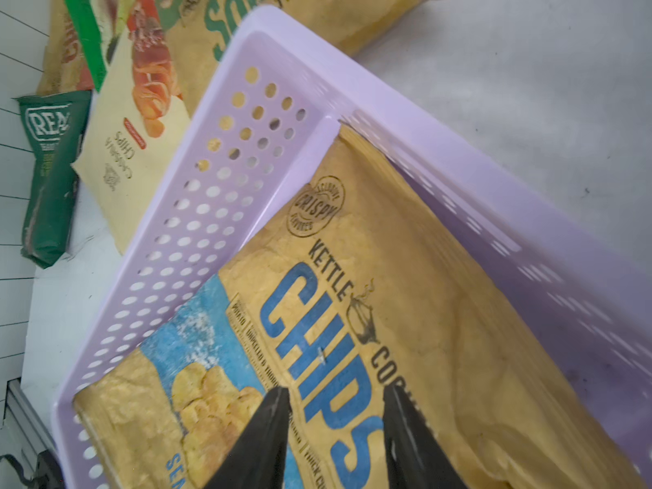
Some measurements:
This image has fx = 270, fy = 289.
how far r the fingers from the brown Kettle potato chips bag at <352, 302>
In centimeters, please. Roughly 6.0cm.
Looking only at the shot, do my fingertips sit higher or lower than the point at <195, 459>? Higher.
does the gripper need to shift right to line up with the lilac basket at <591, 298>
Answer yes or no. yes
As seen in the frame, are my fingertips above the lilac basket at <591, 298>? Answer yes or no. No.
